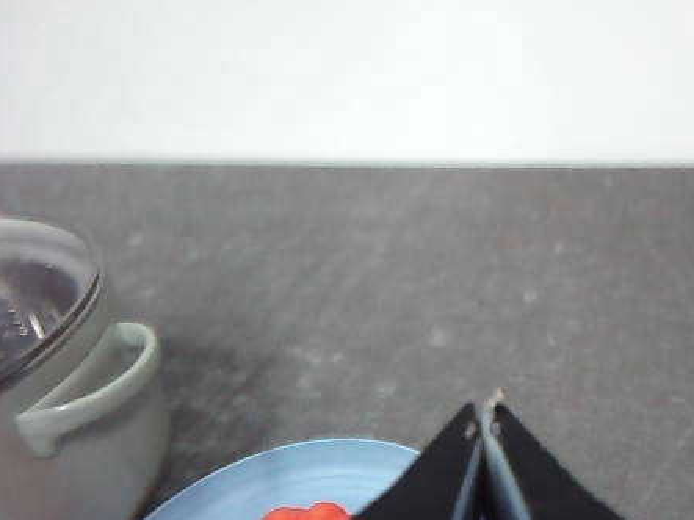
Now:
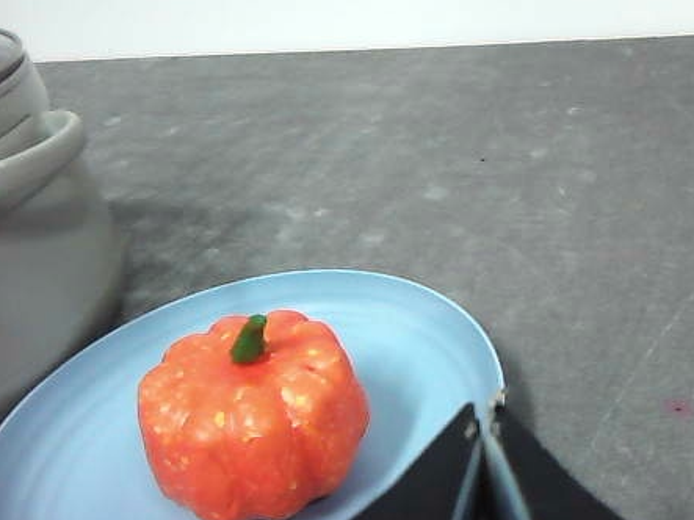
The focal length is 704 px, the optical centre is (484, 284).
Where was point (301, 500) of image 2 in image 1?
out of view
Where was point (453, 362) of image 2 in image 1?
out of view
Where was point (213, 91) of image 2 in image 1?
[228, 209]
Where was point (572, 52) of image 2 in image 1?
[558, 179]
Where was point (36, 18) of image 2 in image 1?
[55, 123]
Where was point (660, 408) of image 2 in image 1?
out of view
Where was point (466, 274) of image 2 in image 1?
hidden
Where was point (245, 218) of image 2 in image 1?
[268, 362]
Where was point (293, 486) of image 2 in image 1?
out of view
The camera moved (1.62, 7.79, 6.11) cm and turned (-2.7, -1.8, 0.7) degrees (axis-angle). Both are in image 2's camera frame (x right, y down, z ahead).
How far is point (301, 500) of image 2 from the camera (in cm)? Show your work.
Same point in image 1: out of view, so can't triangulate
Estimated depth ≈ 24.4 cm
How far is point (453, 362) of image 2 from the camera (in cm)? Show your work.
Same point in image 1: out of view, so can't triangulate
Estimated depth ≈ 31.5 cm
